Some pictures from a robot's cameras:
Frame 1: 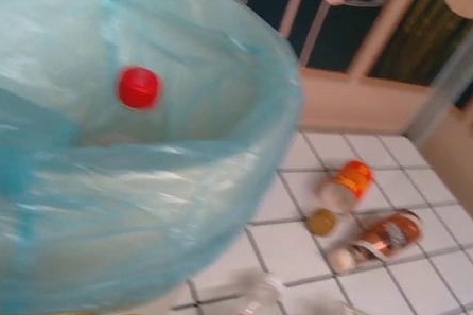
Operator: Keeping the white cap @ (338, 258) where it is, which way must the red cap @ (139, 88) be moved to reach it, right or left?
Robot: Right.
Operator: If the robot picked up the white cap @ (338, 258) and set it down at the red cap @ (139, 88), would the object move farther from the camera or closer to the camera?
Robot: Closer.
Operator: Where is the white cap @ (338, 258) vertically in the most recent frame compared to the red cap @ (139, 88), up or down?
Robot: Down.
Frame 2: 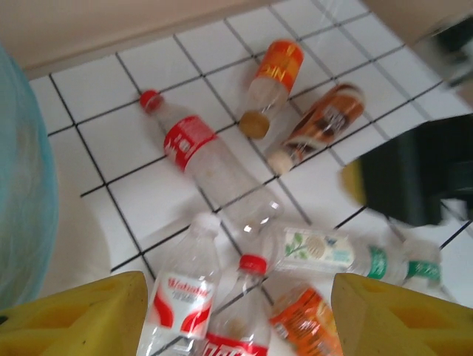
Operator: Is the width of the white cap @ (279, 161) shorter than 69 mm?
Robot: Yes.
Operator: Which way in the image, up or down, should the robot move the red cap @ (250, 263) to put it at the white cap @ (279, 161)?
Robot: Up.
